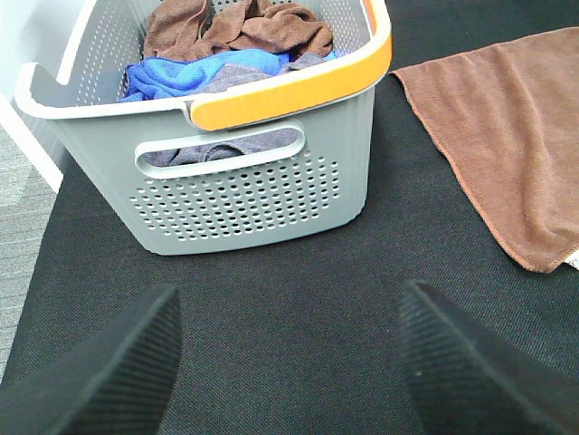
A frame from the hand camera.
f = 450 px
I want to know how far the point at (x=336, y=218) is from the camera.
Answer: 0.419 m
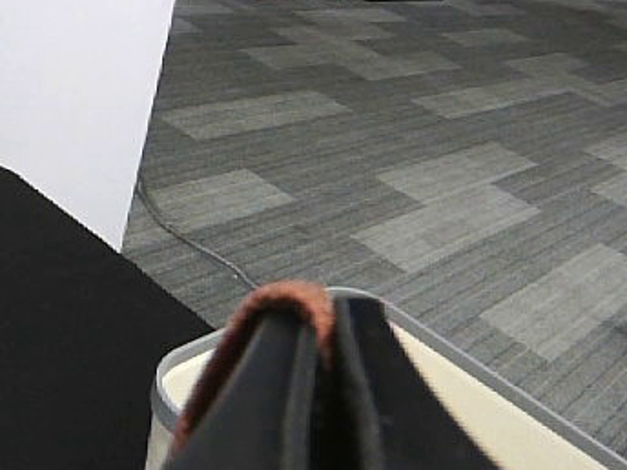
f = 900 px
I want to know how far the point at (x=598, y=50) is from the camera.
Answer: 5.809 m
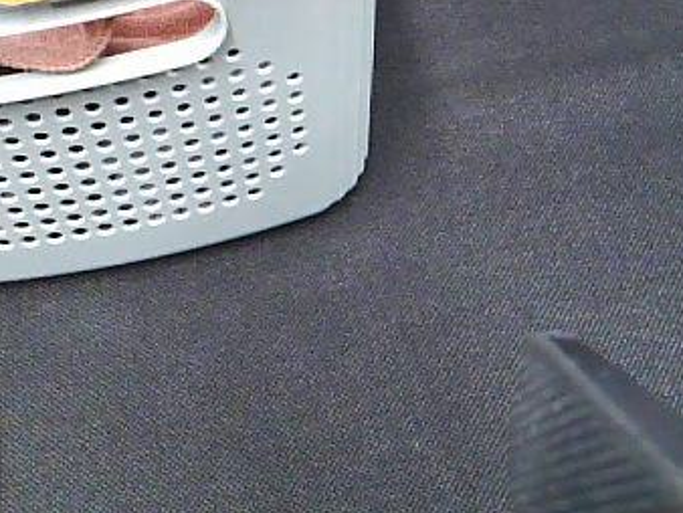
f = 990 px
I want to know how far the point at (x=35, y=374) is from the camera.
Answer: 0.401 m
